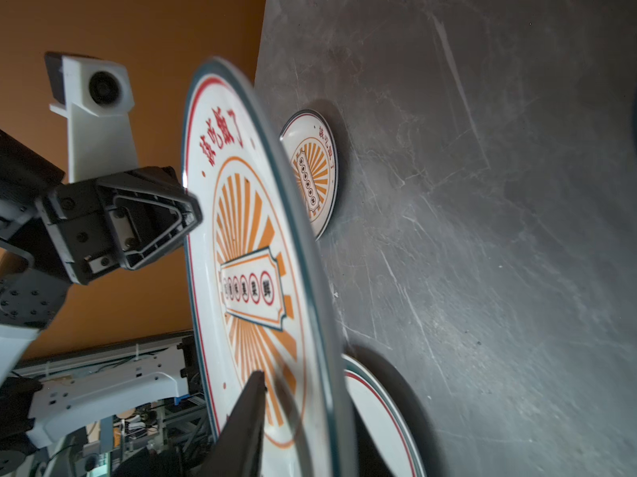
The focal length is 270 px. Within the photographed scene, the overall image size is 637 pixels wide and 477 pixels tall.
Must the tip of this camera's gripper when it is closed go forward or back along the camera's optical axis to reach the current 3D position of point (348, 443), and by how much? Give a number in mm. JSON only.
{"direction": "back", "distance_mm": 39}

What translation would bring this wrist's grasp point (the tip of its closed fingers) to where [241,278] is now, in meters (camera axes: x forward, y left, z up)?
(0.035, 0.028, 0.030)

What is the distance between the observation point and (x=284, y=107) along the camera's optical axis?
43.8 centimetres

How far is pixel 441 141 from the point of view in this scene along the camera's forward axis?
0.228 meters

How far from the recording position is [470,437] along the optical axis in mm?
218

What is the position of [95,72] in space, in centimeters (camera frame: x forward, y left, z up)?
(16.1, 14.8, 10.3)

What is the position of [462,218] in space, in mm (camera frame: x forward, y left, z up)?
(217, -109, 15)

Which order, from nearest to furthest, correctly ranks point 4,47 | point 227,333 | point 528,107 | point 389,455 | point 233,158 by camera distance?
point 233,158
point 227,333
point 528,107
point 389,455
point 4,47

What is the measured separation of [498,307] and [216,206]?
0.199 meters

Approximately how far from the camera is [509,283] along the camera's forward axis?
7.65 inches

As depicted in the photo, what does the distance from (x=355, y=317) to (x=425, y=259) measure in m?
0.111

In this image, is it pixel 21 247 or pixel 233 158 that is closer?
pixel 233 158

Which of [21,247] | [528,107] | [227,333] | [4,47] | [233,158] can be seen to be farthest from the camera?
[4,47]

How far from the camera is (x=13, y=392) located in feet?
1.090

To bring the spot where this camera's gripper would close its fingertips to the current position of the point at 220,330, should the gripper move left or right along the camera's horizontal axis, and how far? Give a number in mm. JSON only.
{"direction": "left", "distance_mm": 54}

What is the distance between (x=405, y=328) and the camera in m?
0.262

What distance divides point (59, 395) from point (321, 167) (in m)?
0.471

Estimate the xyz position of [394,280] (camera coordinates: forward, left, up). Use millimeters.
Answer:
(270, -72, -37)

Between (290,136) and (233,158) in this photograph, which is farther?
(290,136)

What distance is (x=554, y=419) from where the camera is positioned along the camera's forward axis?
0.588ft

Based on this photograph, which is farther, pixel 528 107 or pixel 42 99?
pixel 42 99

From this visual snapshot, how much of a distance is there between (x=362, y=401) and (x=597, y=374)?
0.198m

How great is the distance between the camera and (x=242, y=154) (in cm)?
10.4

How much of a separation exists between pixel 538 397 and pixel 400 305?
0.106 metres

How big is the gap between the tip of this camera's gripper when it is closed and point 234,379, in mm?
74

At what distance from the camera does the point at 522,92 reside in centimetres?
18.4

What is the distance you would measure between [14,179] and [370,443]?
11.62 inches
